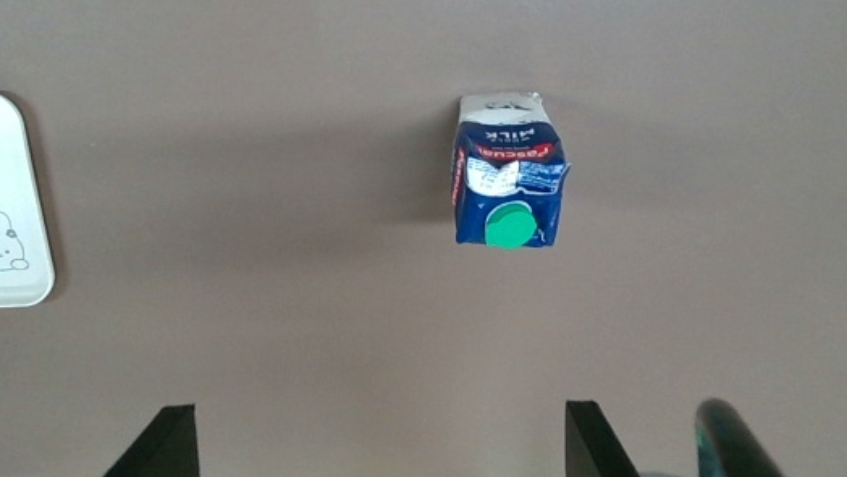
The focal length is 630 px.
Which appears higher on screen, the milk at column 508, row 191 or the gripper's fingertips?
the milk at column 508, row 191
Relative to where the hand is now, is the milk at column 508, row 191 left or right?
right
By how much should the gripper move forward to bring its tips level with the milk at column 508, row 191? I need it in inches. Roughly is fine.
9 inches
